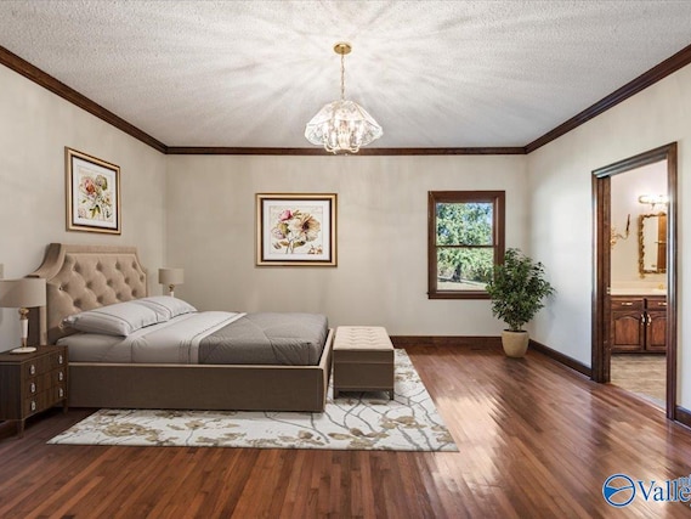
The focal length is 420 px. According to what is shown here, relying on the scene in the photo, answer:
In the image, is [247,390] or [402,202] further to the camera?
[402,202]

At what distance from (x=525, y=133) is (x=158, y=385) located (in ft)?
15.5

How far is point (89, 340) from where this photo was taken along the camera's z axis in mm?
3243

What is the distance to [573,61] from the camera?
3.15m

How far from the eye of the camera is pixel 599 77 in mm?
3436

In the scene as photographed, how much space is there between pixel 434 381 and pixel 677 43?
10.6 feet

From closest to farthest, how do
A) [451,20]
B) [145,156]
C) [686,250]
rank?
[451,20] < [686,250] < [145,156]

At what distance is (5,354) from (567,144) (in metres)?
5.48

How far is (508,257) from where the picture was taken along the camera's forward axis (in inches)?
208

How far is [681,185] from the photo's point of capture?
3092 mm

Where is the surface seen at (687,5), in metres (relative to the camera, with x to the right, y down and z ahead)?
(1.97, -1.46, 2.44)

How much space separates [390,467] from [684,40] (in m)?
3.37

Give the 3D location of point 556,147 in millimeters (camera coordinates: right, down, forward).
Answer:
(2467, -1305, 4920)

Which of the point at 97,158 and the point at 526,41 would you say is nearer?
the point at 526,41

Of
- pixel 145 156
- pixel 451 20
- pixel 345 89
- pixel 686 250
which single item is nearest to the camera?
pixel 451 20

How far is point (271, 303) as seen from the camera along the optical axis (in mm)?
5671

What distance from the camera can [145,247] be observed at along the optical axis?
514cm

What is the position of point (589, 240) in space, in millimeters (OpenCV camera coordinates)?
(2483, -198, 4291)

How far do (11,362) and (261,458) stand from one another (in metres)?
1.73

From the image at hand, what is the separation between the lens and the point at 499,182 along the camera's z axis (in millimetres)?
5700

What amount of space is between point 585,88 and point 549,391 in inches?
106

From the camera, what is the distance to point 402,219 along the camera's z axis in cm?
570
